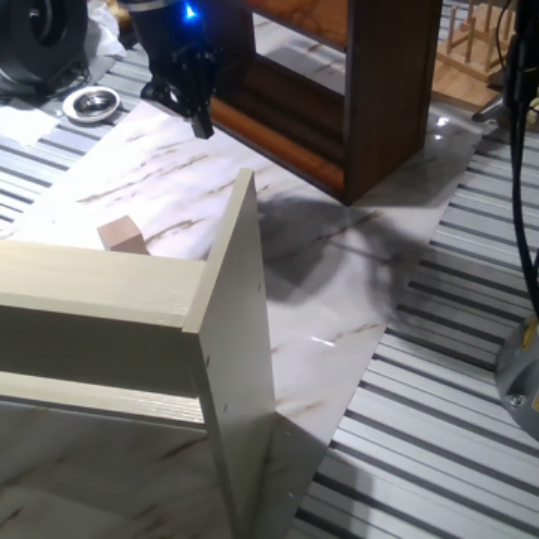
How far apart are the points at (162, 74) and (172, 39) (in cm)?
4.2
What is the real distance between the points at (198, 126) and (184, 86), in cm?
5.9
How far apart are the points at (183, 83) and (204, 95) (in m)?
0.039
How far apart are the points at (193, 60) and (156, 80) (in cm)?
5.5
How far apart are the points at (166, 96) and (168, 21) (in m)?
0.082
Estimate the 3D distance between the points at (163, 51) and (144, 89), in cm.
4.6
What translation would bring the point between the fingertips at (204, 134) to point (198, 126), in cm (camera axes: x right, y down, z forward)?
-0.4, -0.5, -2.2
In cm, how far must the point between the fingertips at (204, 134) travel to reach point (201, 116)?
3.3
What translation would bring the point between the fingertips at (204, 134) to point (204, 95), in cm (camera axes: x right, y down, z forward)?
0.5, -3.9, -3.6
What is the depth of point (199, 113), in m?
0.817
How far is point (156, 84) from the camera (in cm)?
75.8
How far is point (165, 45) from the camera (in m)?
0.734
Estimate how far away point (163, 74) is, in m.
0.756
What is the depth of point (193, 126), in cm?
82.5
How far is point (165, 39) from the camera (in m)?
0.729
